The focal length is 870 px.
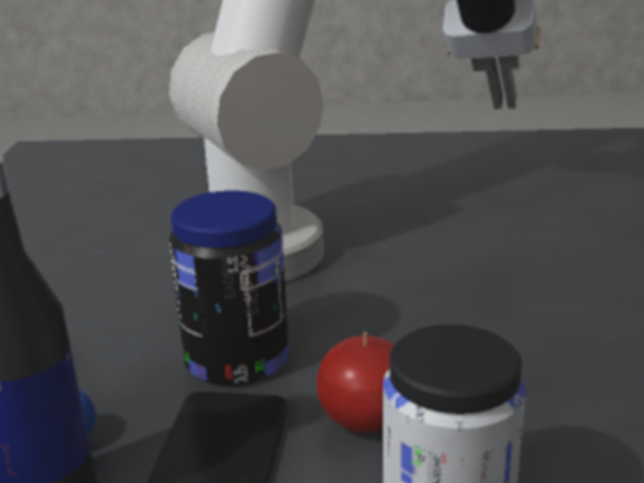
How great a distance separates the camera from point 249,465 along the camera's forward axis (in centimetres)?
56.3

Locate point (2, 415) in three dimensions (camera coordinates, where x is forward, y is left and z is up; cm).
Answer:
(48.1, 17.9, -9.8)

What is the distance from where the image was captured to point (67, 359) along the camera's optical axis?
0.496 meters

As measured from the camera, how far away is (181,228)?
61.5 cm

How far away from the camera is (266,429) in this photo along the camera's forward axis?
0.598 meters

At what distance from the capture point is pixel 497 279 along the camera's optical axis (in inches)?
31.74

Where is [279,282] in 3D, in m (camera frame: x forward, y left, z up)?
(0.648, 0.032, -0.031)

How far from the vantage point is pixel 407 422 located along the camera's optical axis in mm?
471

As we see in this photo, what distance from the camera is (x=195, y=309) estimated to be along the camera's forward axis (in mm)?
635

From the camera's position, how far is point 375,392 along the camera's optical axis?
22.43 inches

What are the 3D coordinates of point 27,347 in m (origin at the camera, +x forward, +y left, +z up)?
(0.468, 0.160, -0.058)

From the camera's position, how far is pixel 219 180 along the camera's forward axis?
79.8 cm
